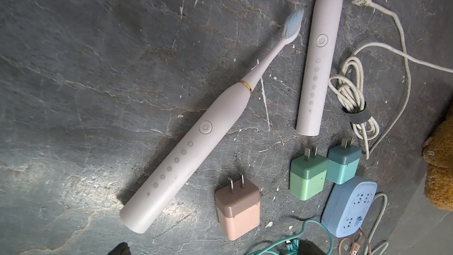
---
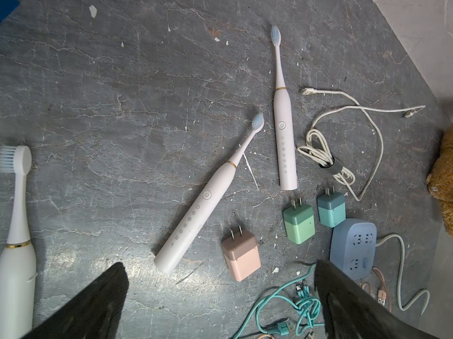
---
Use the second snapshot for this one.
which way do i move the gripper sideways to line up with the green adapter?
Right

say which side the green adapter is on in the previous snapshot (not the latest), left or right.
Right

